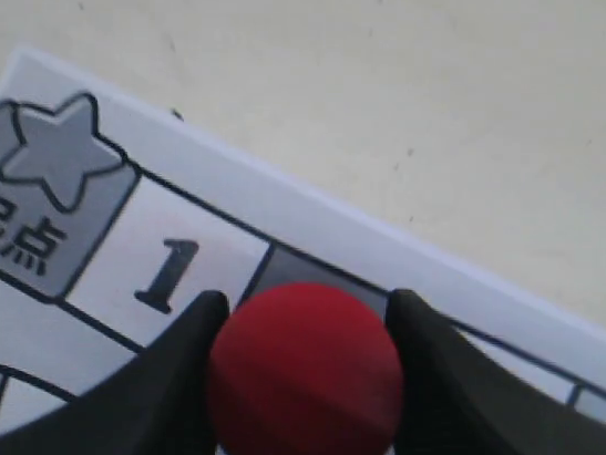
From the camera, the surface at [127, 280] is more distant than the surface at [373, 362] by 6.7 cm.
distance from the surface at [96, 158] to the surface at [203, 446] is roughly 10.7 cm
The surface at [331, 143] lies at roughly 17.1 cm from the camera.
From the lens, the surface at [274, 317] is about 9.8 cm away.
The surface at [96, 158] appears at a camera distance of 17.0 cm.
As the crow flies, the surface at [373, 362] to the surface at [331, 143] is 9.0 cm.
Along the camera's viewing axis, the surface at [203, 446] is 9.5 cm out.
